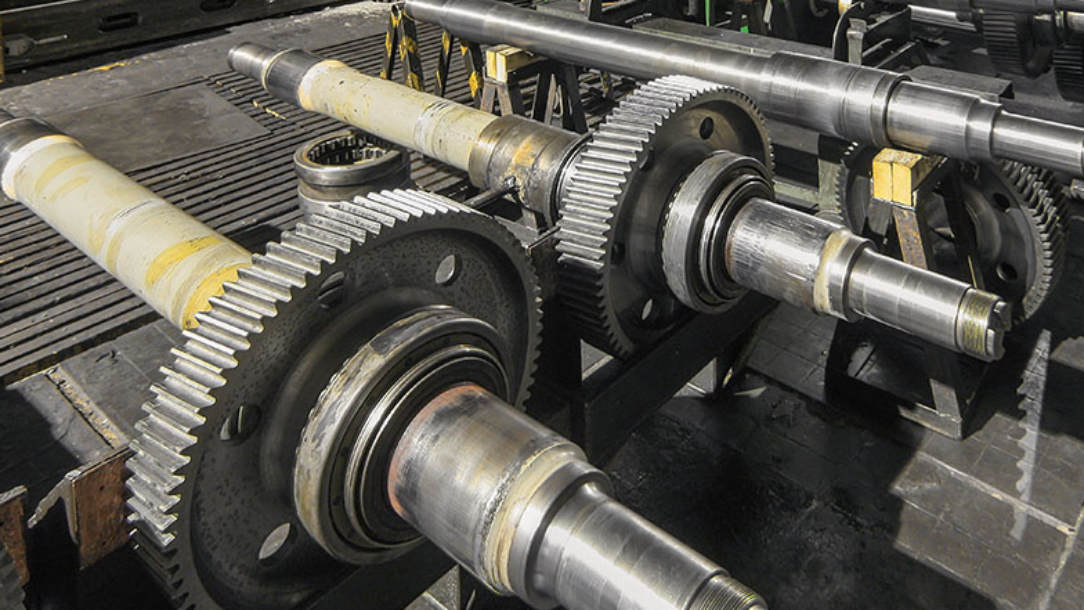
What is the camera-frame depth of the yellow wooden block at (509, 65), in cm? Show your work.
Edges: (485, 52), (541, 60)
Real size across the line of sight ≈ 23.2 cm
Size in pixels = √((541 - 485)² + (60 - 52)²) = 57 px
Focal length ≈ 880 px
Distance = focal length × real size / size in pixels = 880 × 23.2 / 57 = 358.2 cm
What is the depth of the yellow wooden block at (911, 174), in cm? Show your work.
Edges: (872, 160), (933, 172)
Real size across the line of sight ≈ 19.0 cm
Size in pixels = √((933 - 872)² + (172 - 160)²) = 62 px
Distance = focal length × real size / size in pixels = 880 × 19.0 / 62 = 269.7 cm
